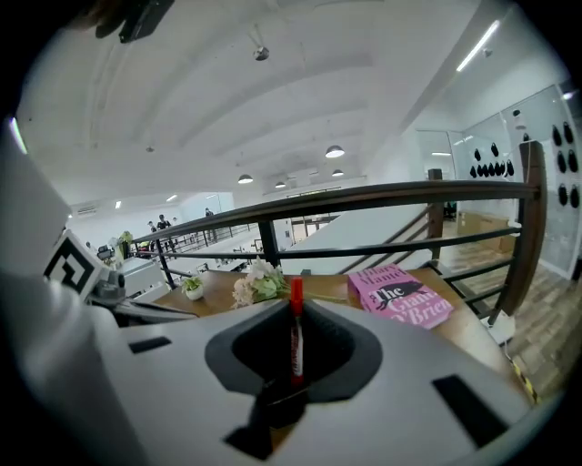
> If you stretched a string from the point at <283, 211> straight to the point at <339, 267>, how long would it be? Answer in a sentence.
The segment joining the point at <283, 211> and the point at <339, 267> has a length of 166 cm.
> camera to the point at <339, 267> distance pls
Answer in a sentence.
Along the camera's viewing axis, the point at <339, 267> is 192 cm out.
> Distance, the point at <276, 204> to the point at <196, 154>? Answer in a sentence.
The point at <196, 154> lies at a distance from the point at <276, 204> of about 482 cm.
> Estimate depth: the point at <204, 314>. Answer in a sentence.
The estimated depth of the point at <204, 314> from the camera is 32 cm.
